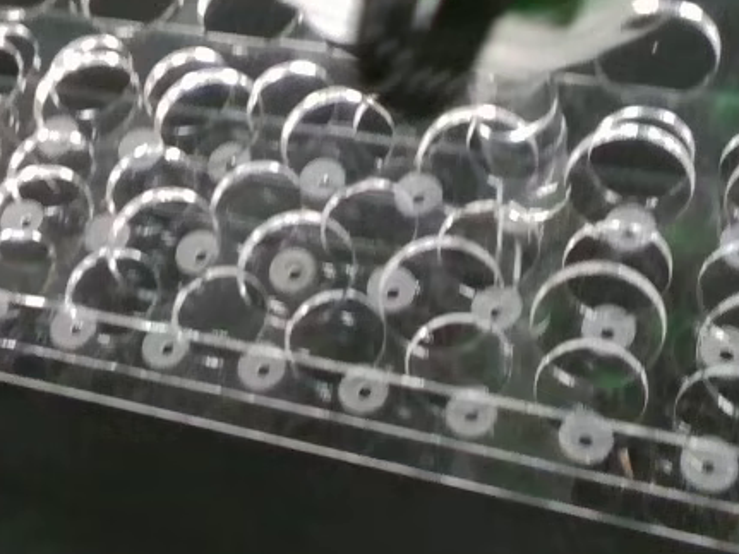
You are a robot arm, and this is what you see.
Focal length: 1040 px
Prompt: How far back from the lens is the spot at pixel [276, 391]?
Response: 227 mm

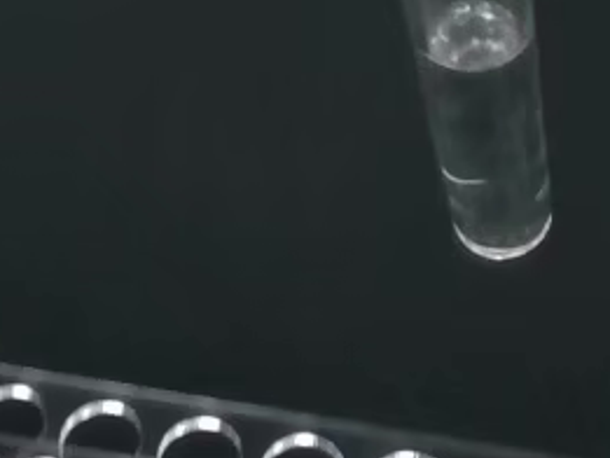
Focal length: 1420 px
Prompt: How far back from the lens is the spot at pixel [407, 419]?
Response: 398 mm

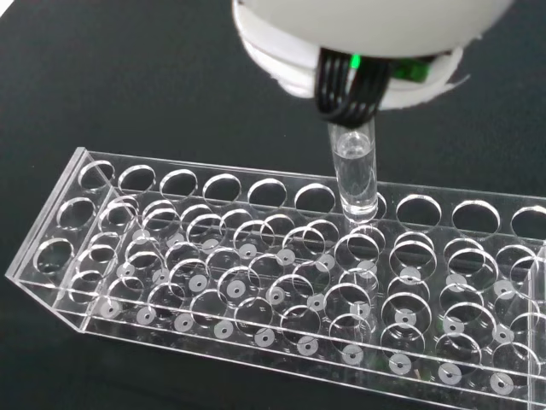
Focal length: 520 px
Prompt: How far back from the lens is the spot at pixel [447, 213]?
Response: 235 mm

